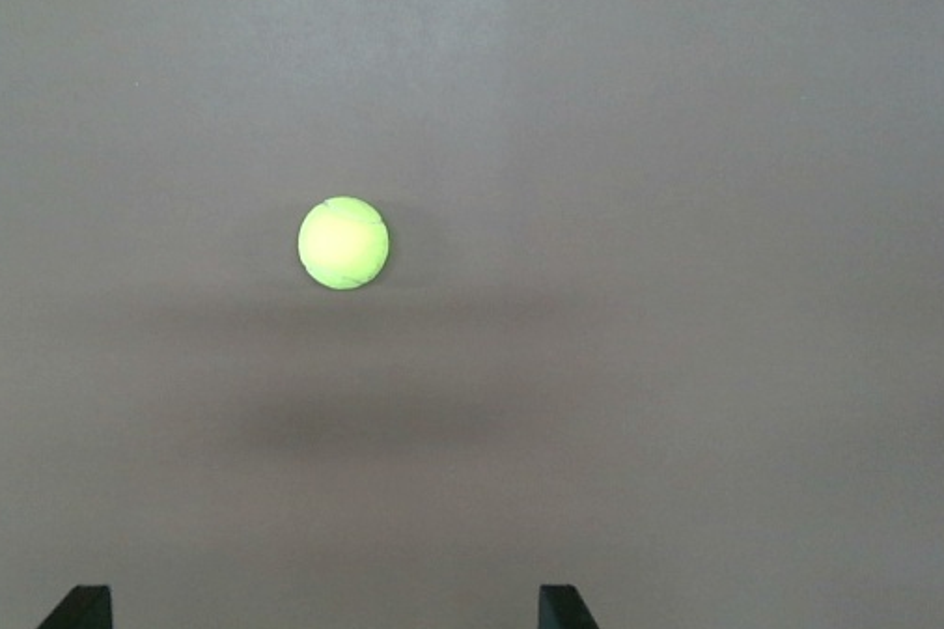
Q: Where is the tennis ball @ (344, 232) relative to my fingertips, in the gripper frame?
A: Left 1.1 centimeters, up 9.6 centimeters, forward 35.5 centimeters.
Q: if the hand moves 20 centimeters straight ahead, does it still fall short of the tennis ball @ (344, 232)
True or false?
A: True.
